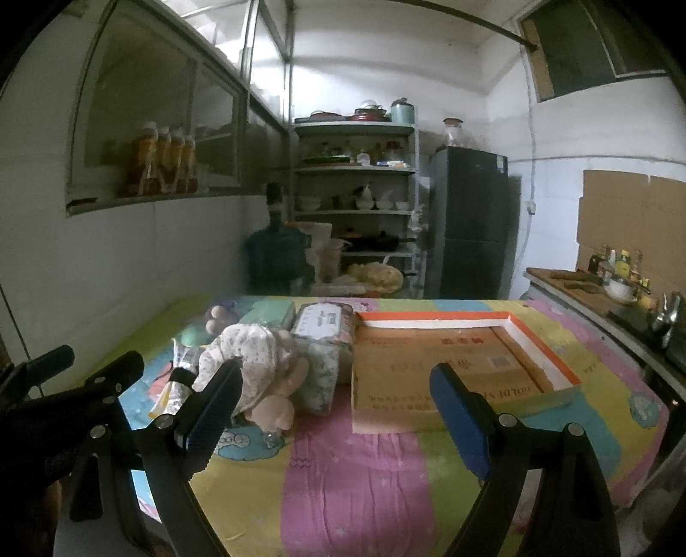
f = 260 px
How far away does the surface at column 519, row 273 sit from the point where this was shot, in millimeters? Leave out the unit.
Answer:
1871
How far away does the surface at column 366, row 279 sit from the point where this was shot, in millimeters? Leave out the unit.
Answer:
1424
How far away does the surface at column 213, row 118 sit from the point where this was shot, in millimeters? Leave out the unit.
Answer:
851
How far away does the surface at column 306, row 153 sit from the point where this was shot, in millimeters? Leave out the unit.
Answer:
2123
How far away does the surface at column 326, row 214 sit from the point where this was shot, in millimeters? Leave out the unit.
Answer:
2176
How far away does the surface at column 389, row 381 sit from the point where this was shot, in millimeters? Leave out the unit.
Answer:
314
